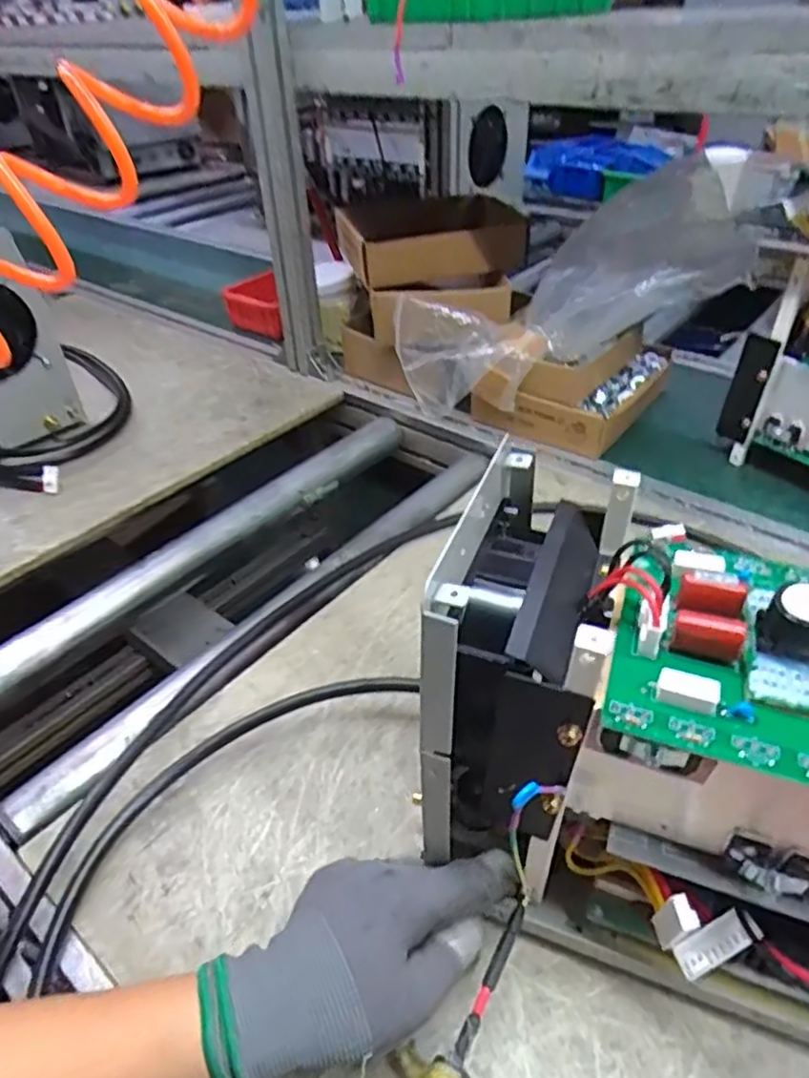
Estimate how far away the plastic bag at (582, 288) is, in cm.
76.1
